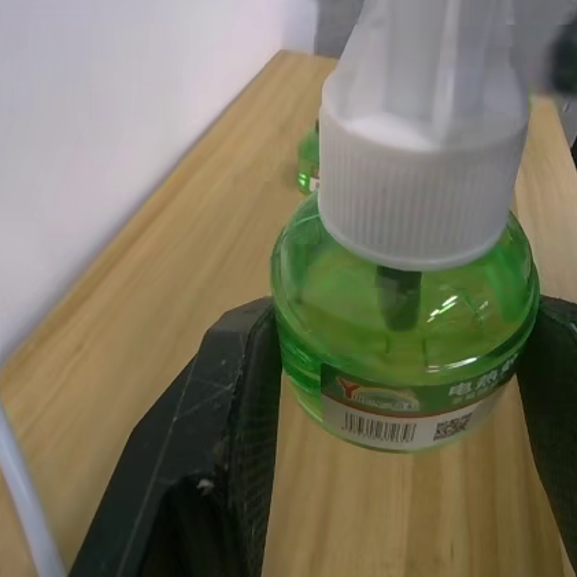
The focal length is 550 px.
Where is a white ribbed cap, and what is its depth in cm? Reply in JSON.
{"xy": [424, 97], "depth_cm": 5.8}
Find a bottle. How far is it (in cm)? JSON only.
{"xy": [404, 278], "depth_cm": 7.2}
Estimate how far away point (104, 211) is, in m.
0.30
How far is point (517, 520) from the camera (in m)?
0.19
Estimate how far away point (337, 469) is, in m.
0.20
